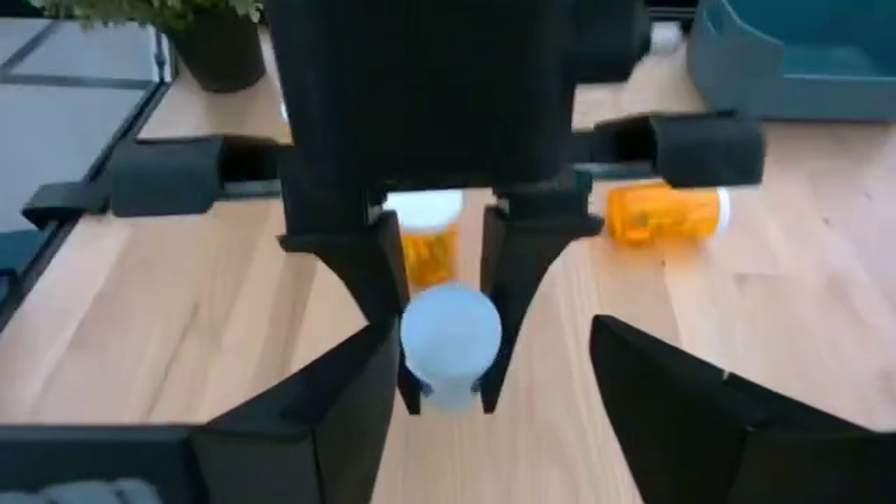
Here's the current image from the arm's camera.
Prompt: Give the lateral move that would center the gripper on the bottle at (654, 212).
Response: Right by 12.6 cm

Prompt: Forward distance along the gripper's axis, fingertips to the bottle at (654, 212)?
Response: 19.8 cm

Prompt: Determine the displacement, expressed in the gripper frame, that brings the fingertips to the pale grey rectangular plastic bin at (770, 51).
Response: Right by 22.9 cm, then up by 8.0 cm, then forward by 27.4 cm

Prompt: The distance from the gripper fingertips to the round white cap at (427, 209) is what?
Response: 14.8 cm

